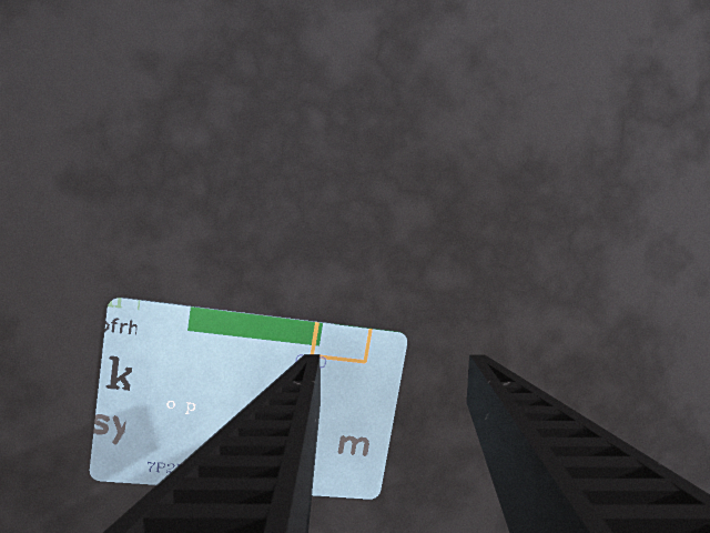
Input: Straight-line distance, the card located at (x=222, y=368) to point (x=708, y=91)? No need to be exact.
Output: Approx. 17 cm
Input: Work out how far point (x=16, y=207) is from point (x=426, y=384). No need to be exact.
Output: Approx. 13 cm
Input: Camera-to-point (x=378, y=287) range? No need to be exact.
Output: Approx. 16 cm
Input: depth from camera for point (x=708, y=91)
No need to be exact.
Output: Approx. 17 cm
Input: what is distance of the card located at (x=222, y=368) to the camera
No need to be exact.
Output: Approx. 16 cm
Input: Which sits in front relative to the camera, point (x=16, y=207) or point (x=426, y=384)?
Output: Point (x=16, y=207)
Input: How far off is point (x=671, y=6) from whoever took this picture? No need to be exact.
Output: Approx. 17 cm
